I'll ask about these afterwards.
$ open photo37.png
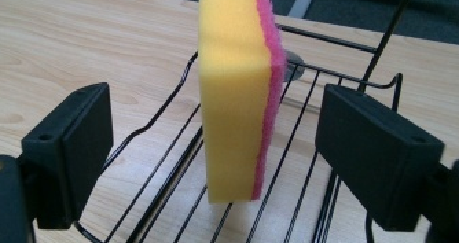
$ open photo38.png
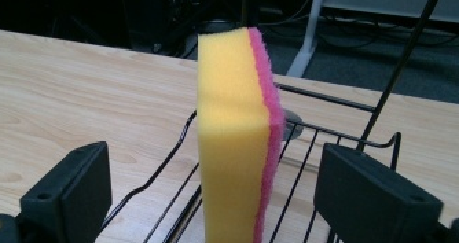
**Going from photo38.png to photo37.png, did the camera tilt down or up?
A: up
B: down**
B

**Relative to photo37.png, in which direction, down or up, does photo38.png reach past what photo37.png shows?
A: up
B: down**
A

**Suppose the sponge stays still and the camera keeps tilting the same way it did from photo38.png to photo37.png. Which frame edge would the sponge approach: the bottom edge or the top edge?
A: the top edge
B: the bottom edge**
A

